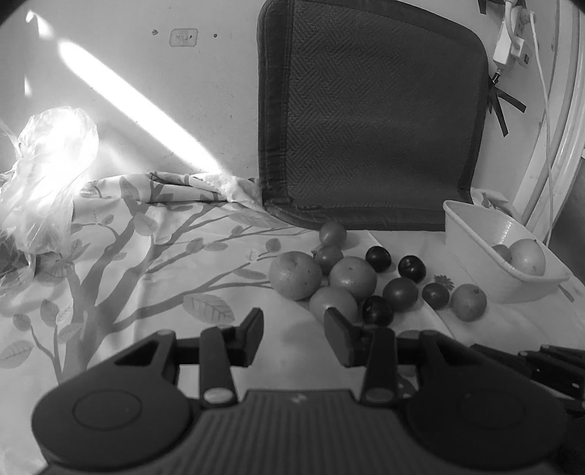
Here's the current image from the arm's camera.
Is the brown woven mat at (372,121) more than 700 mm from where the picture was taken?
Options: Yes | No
No
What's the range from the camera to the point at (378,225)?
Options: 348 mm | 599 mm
348 mm
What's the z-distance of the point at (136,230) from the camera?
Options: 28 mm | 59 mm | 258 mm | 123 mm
258 mm
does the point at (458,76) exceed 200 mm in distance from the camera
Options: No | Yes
Yes
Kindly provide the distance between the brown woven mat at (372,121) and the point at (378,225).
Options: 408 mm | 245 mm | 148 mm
148 mm
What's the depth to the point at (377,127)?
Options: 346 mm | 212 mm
346 mm
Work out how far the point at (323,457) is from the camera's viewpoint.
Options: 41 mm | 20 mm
41 mm
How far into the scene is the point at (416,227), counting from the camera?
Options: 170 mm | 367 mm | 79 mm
367 mm
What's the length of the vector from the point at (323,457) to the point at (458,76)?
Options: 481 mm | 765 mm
481 mm
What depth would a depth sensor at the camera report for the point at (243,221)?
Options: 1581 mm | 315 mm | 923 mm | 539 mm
315 mm
